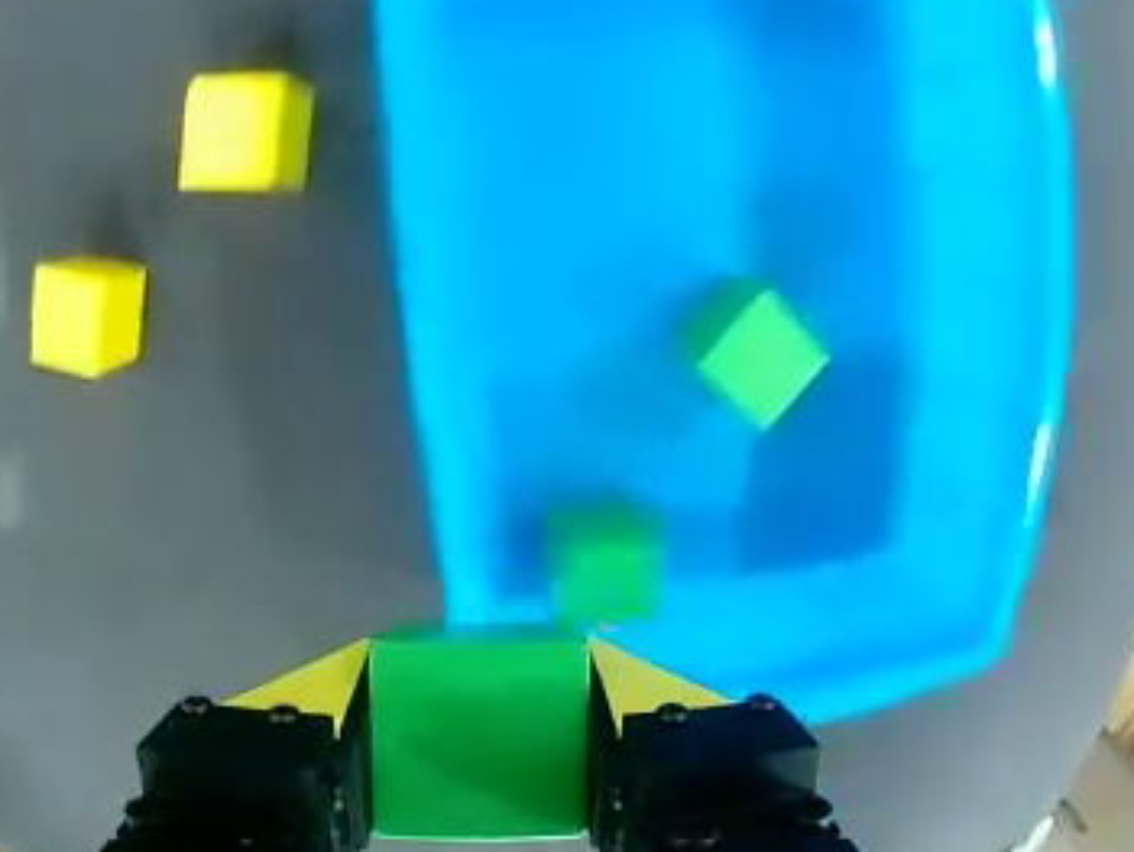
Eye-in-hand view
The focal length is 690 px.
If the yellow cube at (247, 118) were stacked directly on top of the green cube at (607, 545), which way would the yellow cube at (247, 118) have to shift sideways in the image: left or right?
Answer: right
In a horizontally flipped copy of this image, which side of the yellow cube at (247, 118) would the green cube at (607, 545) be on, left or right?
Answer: left
